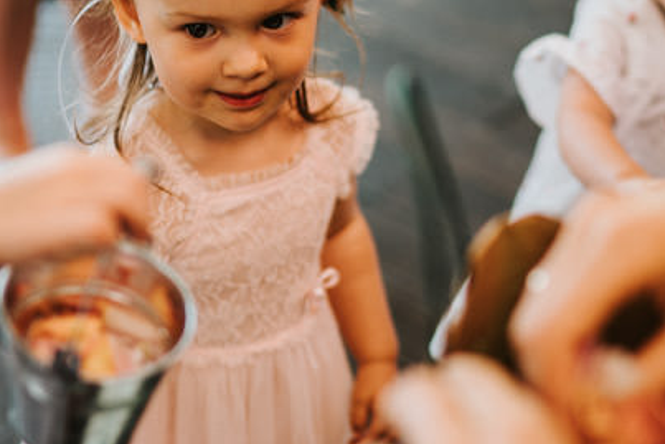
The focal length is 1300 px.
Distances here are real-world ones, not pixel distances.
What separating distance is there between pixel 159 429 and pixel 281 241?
23cm

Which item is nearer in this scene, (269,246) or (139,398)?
(139,398)

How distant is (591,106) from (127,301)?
98 cm

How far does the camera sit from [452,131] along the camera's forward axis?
2632 mm

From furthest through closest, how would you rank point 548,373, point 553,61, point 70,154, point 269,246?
point 553,61 → point 269,246 → point 70,154 → point 548,373

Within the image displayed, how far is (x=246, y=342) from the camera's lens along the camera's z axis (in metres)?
1.34

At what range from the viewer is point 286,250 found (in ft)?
4.32

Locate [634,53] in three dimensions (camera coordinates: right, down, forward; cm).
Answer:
(39, -22, 168)

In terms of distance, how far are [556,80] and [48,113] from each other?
1.14 m

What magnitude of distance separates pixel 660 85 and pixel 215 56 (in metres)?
0.73

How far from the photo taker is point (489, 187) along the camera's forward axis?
2475 mm

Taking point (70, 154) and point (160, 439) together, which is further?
point (160, 439)

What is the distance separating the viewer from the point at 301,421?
1392mm

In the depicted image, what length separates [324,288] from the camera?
4.58ft

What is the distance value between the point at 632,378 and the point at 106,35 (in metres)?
1.13

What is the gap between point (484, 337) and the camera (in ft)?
2.49

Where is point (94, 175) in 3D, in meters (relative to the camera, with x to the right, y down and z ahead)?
(-0.13, -0.03, 0.72)

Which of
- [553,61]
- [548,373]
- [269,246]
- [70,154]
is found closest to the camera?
[548,373]

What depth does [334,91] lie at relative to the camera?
4.53 ft

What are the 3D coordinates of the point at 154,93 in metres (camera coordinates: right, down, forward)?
(-0.18, -0.13, 1.30)

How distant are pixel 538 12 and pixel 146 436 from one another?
198 cm

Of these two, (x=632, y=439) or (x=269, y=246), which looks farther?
(x=269, y=246)

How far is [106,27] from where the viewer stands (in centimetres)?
166
